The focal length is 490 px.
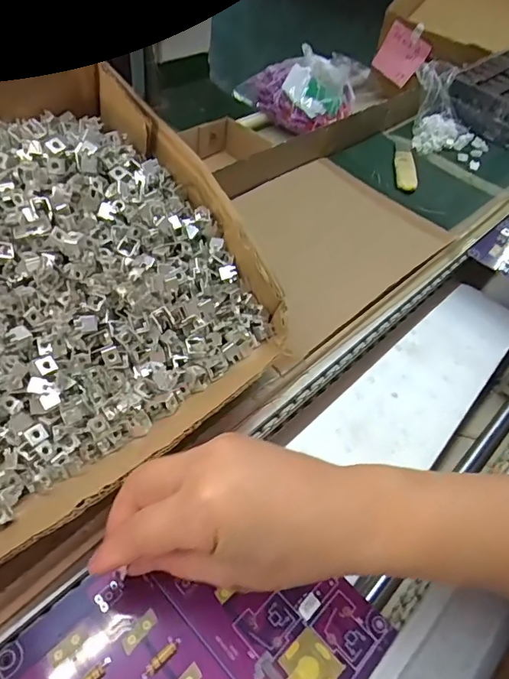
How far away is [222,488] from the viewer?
21.1 centimetres

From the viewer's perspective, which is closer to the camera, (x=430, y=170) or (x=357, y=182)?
(x=357, y=182)

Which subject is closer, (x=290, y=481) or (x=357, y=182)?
(x=290, y=481)

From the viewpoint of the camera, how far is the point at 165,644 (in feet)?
0.87

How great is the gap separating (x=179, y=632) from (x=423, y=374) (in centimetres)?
31.7

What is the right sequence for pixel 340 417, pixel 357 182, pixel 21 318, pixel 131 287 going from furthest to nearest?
pixel 357 182 > pixel 340 417 > pixel 131 287 > pixel 21 318

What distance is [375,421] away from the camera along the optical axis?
438mm

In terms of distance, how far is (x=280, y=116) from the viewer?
856 millimetres

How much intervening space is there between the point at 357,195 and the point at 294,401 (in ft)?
0.97

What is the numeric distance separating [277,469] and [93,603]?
0.14m

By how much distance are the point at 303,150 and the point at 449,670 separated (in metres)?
0.50

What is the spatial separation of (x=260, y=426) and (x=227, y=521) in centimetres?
15.8

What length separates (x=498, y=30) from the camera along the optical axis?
102.6 cm

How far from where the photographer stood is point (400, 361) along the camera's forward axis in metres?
0.48

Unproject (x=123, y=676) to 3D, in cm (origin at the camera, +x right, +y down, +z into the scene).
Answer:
(-6.8, 17.6, 25.4)

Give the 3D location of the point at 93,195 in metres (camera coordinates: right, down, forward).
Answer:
(-0.113, -0.102, 0.344)

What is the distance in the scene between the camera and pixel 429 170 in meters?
0.63

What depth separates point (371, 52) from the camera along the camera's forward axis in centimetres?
104.3

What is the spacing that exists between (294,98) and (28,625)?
0.82 m

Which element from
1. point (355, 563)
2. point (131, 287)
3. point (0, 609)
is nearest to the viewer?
point (355, 563)

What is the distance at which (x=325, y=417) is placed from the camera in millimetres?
438

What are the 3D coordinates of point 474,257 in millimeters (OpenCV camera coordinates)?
(245, -92, 543)

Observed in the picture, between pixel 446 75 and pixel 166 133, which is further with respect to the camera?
pixel 446 75
